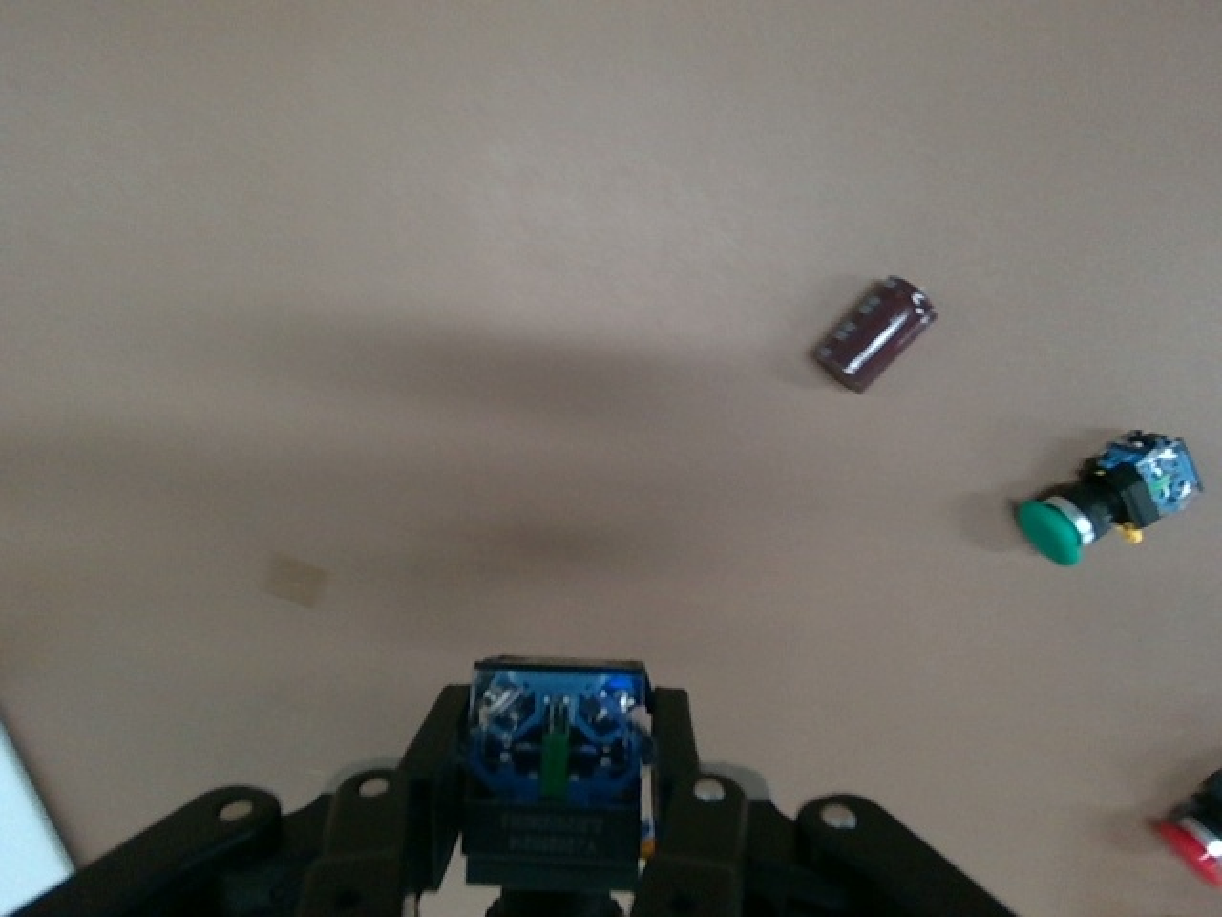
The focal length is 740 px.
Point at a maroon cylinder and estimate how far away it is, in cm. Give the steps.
Position in the image: (873, 333)
Endpoints: (830, 375), (917, 289)
Size in pixels = √((917 − 830)² + (375 − 289)²) = 122 px
True size ≈ 5.5 cm
Depth = focal length × true size ÷ size in pixels = 740 × 5.5 ÷ 122 = 33.4 cm
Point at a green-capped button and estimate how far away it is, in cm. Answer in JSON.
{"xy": [1096, 503], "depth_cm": 36.9}
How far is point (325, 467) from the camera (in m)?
0.374
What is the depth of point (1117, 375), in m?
0.379
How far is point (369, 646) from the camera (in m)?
0.398
